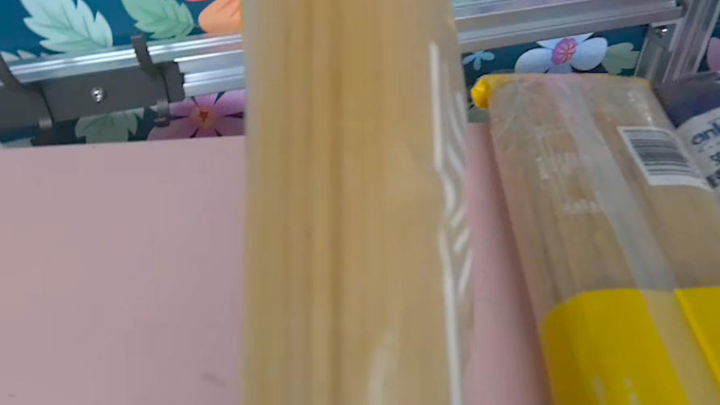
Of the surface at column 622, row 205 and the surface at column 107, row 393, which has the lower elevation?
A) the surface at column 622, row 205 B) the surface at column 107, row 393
B
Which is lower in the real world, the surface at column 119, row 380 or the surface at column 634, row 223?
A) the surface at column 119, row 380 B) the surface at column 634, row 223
A
